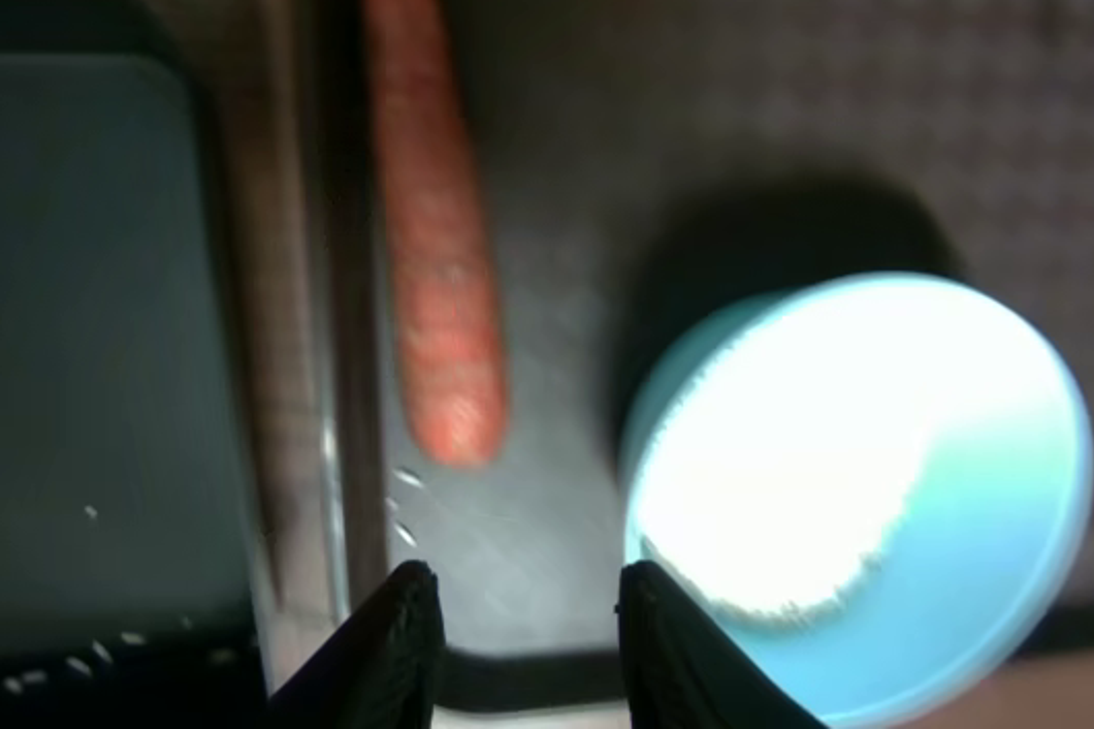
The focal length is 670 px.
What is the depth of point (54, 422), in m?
0.173
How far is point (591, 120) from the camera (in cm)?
17.5
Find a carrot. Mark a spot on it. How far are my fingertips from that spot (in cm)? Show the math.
Where the fingertips would meet: pixel (516, 596), depth ≈ 9.5 cm
Carrot: pixel (442, 267), depth ≈ 15.3 cm
Ahead = object depth - fingertip depth = 15.3 - 9.5 = 5.8 cm
Right of the fingertips ≈ -1.7 cm
Down from the fingertips ≈ -5.4 cm
Straight-line distance = √(ahead² + right² + down²) = √(5.8² + (-1.7)² + (-5.4)²) = 8.1 cm
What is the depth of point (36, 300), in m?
0.165
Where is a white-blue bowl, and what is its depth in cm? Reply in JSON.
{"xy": [942, 612], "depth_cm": 18.8}
